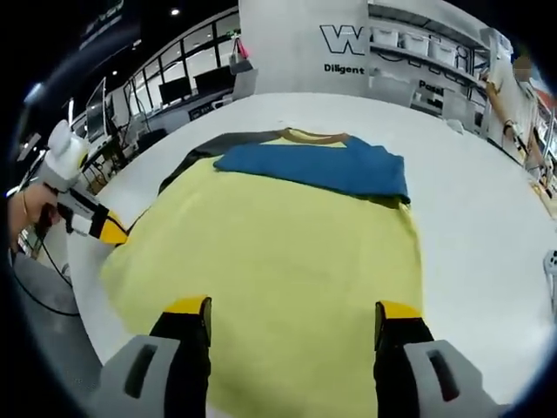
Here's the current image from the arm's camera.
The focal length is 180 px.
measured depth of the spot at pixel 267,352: 0.11 meters.
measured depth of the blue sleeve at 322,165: 0.25 meters.
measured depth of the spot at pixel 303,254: 0.16 meters.
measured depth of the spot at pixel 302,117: 0.46 meters.
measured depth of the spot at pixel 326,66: 1.77 meters.
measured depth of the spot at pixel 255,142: 0.34 meters.
